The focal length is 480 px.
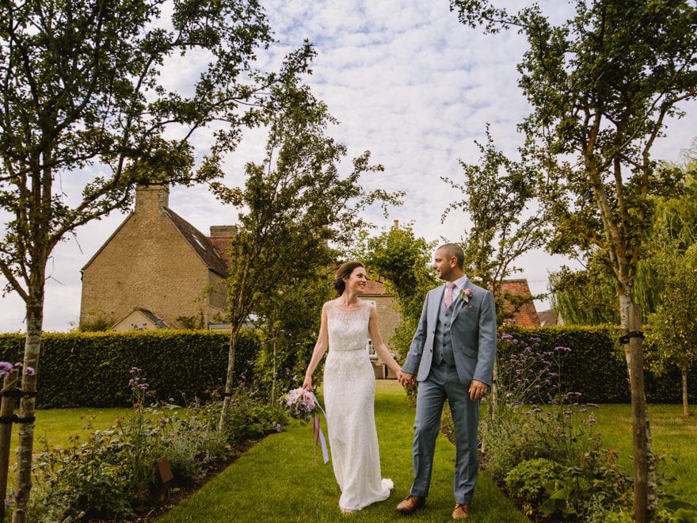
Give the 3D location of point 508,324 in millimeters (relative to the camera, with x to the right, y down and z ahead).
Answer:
(2817, 1108, 8450)

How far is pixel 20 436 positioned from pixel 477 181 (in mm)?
6808

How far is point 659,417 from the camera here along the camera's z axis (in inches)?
478

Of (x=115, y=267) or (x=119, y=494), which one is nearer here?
(x=119, y=494)

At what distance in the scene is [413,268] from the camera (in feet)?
40.8

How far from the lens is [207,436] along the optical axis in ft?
22.3

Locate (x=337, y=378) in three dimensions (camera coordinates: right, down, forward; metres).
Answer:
(-0.11, 1.21, 4.97)

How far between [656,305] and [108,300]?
26.2 m

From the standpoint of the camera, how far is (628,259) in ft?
13.3

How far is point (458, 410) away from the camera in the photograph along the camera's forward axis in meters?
4.49

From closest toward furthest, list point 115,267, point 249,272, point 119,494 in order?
point 119,494 < point 249,272 < point 115,267

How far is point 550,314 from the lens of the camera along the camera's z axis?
42155 mm

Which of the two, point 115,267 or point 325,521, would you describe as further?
point 115,267

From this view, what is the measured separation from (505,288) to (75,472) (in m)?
27.5

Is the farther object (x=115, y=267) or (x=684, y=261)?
(x=115, y=267)

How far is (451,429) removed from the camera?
9.14 metres

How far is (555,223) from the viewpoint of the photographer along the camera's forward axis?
4836 millimetres

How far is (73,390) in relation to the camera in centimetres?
1470

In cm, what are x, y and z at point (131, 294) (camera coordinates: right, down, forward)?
(-1213, 185, 2690)

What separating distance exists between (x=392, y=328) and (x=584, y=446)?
25799 mm

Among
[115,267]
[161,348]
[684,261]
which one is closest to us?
[684,261]

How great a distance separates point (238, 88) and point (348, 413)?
344 cm

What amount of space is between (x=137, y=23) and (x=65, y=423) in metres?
10.8
